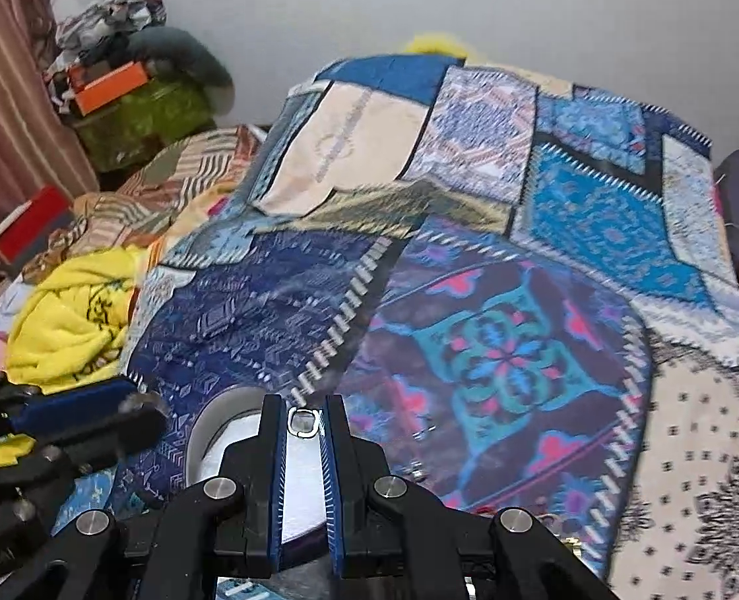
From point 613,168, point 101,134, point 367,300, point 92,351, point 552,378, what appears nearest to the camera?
point 552,378

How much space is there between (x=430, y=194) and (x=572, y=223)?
0.647 feet

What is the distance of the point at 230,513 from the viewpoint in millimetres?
70

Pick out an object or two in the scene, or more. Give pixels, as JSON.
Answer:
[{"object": "small silver ring", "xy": [304, 422]}]

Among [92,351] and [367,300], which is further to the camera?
[92,351]

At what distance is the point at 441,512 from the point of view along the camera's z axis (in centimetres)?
7.4

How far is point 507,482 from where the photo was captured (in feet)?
0.668

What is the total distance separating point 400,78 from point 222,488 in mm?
702

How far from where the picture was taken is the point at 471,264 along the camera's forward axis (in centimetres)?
28.9

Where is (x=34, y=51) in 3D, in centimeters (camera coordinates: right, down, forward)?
(-150.8, -123.5, 116.3)

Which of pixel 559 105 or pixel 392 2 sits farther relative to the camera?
pixel 392 2

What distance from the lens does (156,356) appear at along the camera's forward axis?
0.299 metres

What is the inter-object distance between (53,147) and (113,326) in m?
1.494

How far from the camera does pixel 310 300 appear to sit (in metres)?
0.291

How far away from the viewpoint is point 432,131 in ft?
1.922

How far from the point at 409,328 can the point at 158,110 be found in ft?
5.082

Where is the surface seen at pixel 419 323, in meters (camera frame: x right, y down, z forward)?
(0.033, 0.015, 0.267)

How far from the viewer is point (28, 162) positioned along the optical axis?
122.1cm
